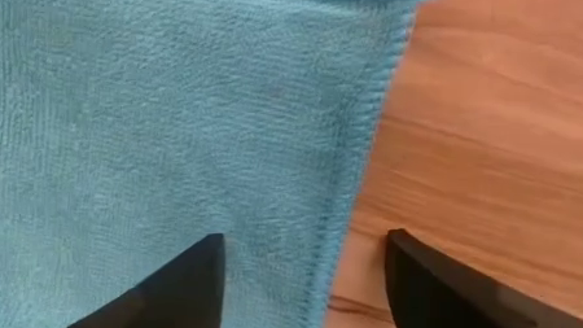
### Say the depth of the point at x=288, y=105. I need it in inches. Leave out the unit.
4.1

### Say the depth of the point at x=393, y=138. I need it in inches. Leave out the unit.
4.0

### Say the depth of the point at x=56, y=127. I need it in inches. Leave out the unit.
4.5

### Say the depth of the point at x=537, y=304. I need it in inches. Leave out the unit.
2.8

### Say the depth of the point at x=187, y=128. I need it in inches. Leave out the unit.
4.3

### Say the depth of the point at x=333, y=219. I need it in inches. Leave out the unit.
4.2

